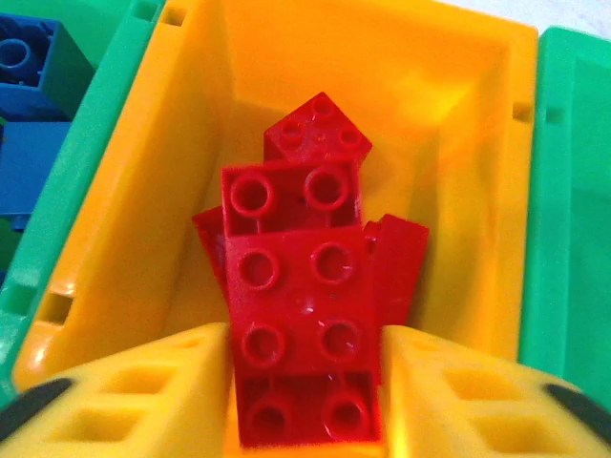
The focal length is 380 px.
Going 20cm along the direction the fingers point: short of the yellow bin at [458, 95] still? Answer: no
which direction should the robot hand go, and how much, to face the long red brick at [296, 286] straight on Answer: 0.3cm to the left and 2.0cm up, then it's aligned.
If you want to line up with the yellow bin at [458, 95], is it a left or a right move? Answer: That's right.
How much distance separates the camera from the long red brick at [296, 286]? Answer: I'd say 8.3cm.
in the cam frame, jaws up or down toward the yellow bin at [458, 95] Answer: Shift up, then it points at the yellow bin at [458, 95].
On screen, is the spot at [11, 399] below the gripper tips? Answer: Yes.
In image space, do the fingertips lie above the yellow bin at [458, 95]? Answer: No.
